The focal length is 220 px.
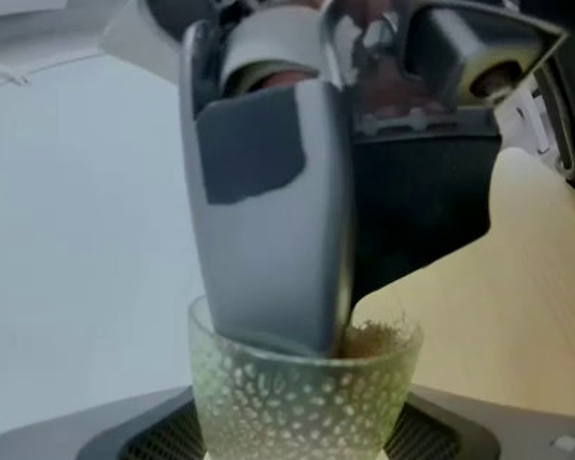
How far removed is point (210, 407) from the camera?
50 millimetres

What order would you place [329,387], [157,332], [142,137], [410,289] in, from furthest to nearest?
[142,137] > [157,332] > [410,289] > [329,387]

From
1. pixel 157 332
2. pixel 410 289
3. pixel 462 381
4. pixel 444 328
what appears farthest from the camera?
pixel 157 332

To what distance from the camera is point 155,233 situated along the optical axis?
20.41 inches

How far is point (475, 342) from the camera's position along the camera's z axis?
170mm

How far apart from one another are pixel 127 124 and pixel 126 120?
0.104ft

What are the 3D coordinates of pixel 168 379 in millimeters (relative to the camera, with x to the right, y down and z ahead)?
(-233, 278, 335)

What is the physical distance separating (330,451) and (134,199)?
2.183 feet

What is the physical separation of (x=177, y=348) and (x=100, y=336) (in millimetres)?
153

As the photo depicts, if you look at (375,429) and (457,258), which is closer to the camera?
(375,429)

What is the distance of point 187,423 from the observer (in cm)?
5.4

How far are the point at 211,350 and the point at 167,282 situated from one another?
1.621ft

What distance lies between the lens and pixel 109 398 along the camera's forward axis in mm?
254

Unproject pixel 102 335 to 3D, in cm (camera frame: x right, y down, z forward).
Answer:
(-35.1, 18.2, 31.5)

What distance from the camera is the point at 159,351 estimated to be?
36.1 centimetres

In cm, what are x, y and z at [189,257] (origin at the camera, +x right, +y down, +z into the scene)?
(-24.9, 6.4, 53.6)

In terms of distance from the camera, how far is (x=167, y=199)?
0.60 metres

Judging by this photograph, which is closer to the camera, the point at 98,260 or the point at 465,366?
the point at 465,366

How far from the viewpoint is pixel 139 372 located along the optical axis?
0.31 metres

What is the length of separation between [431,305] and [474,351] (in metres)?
0.08

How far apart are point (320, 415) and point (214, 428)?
36 millimetres

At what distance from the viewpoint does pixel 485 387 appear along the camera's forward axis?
0.468 ft

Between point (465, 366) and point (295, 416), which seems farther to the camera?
point (465, 366)
